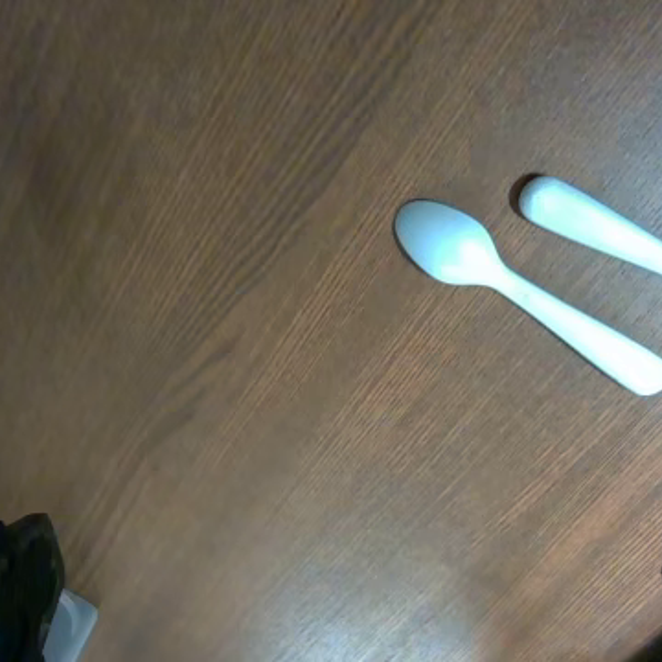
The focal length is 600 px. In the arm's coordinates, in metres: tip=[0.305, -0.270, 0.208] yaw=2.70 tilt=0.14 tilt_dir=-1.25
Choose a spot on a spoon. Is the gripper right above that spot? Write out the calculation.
Spoon: at (445, 239)
Where the gripper would land: (392, 260)
Error right in the image: about 0.025 m
Error up in the image: about 0.012 m
Image right, in the arm's axes = (cos(yaw), sin(yaw)) = (cos(2.70), sin(2.70)) = (-0.904, 0.427)
Image up, in the arm's axes = (-sin(yaw), cos(yaw)) = (-0.427, -0.904)
Move = error right * image right + error up * image up = 0.025 * (-0.904, 0.427) + 0.012 * (-0.427, -0.904) = (-0.028, 0.000) m
Target = tip + move = (0.305, -0.270) + (-0.028, 0.000) = (0.277, -0.270) m
Length of the move = sqrt((-0.028)^2 + 0.000^2) = 0.028 m
Lined up (within 0.02 m)? 0.028 >= 0.02, so no
